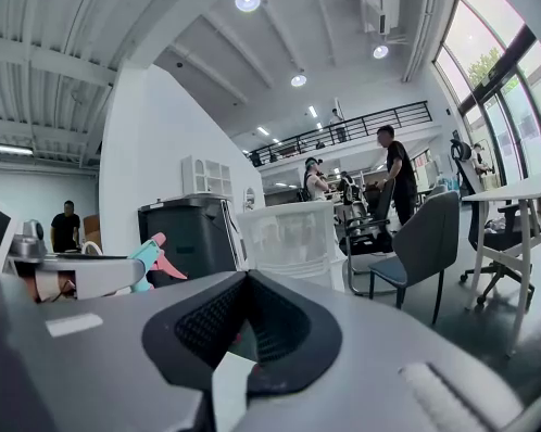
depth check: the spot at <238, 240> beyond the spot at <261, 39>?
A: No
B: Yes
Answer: A
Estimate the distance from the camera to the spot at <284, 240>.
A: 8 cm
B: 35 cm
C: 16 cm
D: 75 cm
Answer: D
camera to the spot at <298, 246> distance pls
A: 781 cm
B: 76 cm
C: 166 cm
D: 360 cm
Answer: B
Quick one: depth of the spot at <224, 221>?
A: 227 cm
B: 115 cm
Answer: B
